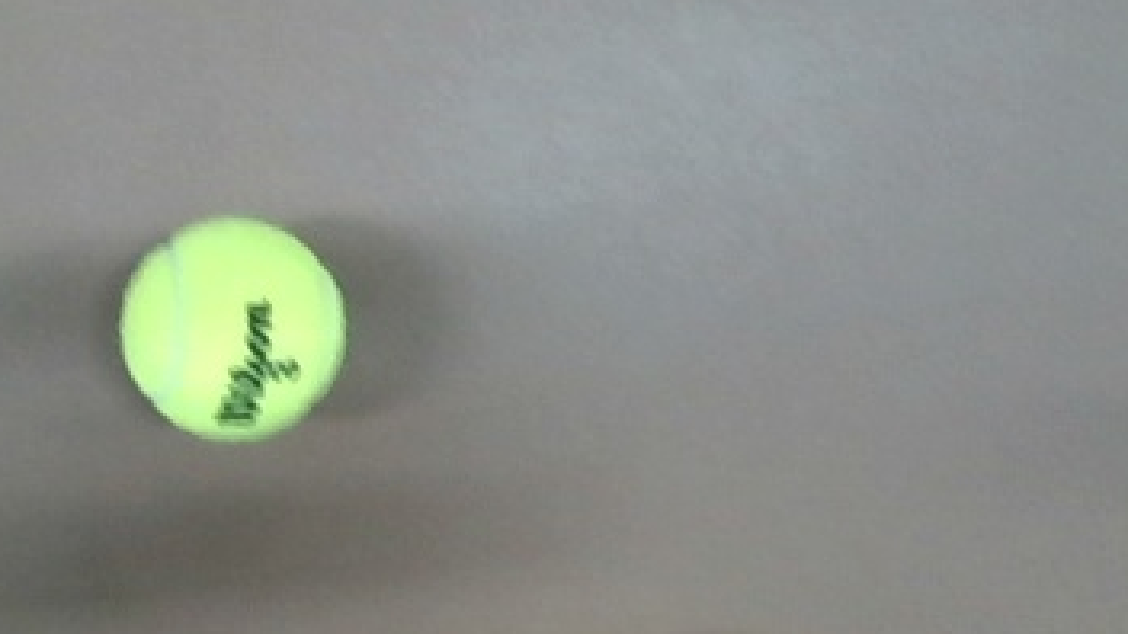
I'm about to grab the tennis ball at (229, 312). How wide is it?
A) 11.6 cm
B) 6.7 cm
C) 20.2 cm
B
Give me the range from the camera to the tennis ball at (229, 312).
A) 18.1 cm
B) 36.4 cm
B
